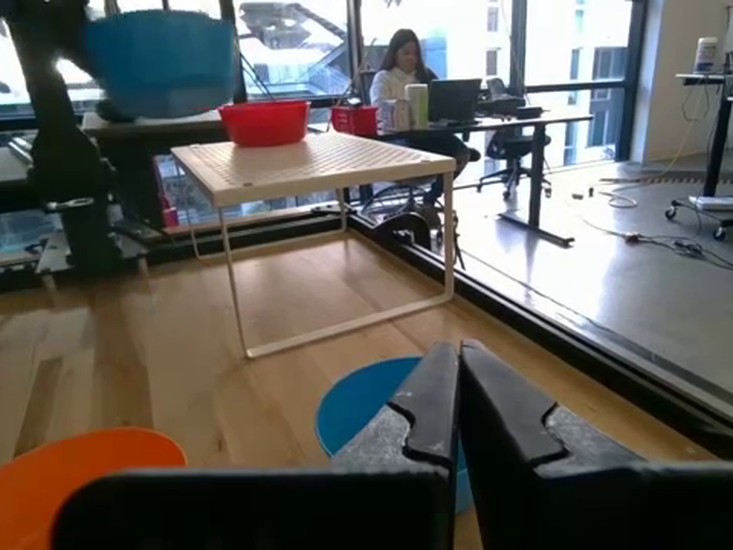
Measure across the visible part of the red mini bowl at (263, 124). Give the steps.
Actual span ≈ 10.3 cm
Edges: (223, 123), (306, 123)
Apparent span = 306 - 223 = 83 px
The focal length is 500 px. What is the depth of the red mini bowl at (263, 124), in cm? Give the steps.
Distance from the camera = focal length × actual span / apparent span = 500 × 10.3 / 83 = 62.0 cm
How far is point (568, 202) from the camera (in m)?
3.786
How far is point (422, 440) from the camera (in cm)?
6.5
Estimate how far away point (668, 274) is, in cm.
251.8
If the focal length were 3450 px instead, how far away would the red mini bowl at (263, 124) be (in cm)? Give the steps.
Distance from the camera = focal length × actual span / apparent span = 3450 × 10.3 / 83 = 428.1 cm
